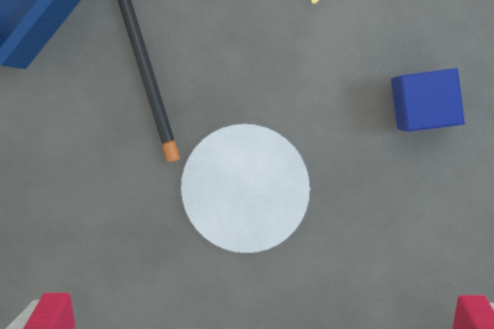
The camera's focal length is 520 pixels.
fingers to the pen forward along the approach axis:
237 millimetres
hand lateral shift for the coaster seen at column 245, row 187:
10 millimetres to the left
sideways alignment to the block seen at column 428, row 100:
96 millimetres to the right
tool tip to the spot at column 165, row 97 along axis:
237 millimetres
